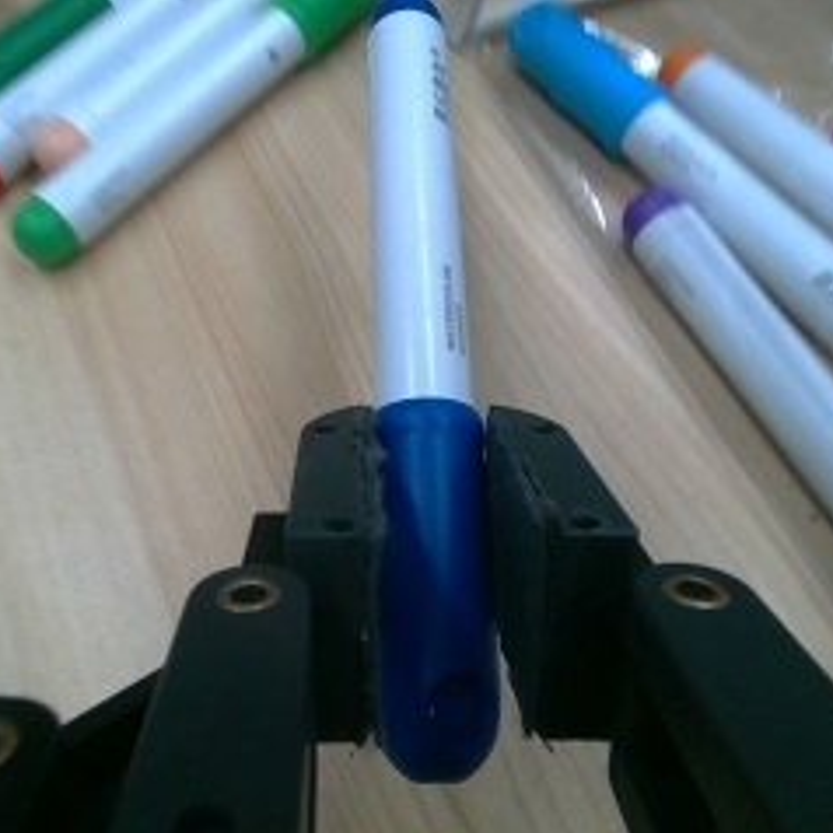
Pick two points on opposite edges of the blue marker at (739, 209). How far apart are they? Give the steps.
Real size ≈ 1.5 cm
Edge pixels: (718, 233), (765, 182)
Size in the image = sqrt((765 - 718)^2 + (233 - 182)^2) = 69 px
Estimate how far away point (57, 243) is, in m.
0.165
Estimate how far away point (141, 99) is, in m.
0.181
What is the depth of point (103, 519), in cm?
14.5
